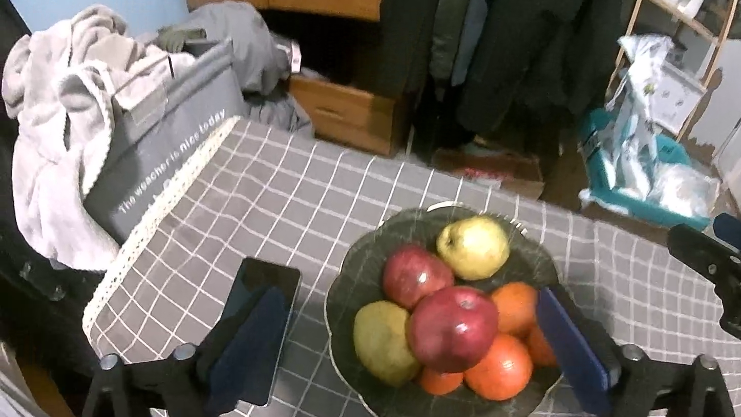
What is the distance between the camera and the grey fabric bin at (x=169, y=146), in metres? 0.348 m, roughly.
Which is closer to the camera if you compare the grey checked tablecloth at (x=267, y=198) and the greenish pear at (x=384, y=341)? The closer one is the greenish pear.
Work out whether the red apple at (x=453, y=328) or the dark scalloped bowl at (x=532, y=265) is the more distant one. the dark scalloped bowl
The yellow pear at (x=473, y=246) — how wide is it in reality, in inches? Probably around 2.6 in.
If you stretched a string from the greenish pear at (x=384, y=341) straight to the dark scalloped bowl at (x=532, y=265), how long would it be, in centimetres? Somewhere around 18.7 cm.
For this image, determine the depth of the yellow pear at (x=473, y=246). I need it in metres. 0.291 m from the camera.
